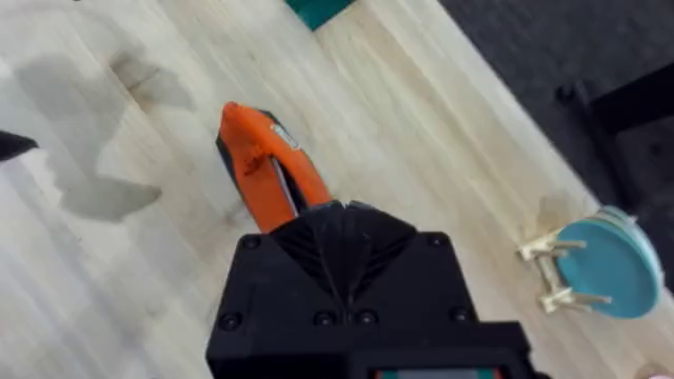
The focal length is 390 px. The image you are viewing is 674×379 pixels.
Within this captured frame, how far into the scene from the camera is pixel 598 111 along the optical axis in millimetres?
1407

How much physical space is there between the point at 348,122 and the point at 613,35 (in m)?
1.713

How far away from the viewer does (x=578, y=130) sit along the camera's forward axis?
1.541 metres

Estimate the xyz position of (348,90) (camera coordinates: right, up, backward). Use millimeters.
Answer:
(8, 122, -498)

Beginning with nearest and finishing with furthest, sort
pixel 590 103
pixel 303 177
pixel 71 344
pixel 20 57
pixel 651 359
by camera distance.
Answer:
pixel 303 177 → pixel 71 344 → pixel 20 57 → pixel 651 359 → pixel 590 103

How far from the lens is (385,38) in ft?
1.697

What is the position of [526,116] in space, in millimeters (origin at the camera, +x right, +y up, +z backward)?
(252, 93, -528)

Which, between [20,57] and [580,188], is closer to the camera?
[20,57]

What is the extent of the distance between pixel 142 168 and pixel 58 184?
0.091m

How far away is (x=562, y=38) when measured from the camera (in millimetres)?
1596

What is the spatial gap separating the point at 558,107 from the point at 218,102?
1496 millimetres

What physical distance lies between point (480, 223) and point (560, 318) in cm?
15.6

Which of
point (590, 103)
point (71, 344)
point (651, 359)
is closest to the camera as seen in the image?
point (71, 344)

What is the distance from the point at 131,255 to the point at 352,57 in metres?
0.359

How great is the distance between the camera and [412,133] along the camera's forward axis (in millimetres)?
500

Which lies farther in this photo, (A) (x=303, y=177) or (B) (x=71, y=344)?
(B) (x=71, y=344)

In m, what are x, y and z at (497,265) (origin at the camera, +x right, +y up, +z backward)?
(0.197, -0.103, -0.487)

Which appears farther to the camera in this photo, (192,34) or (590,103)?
(590,103)

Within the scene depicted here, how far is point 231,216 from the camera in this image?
0.453m

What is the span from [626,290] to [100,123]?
61.6cm

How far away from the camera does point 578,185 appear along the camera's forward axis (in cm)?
52.1

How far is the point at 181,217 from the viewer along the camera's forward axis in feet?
1.462

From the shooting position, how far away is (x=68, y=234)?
0.427 meters
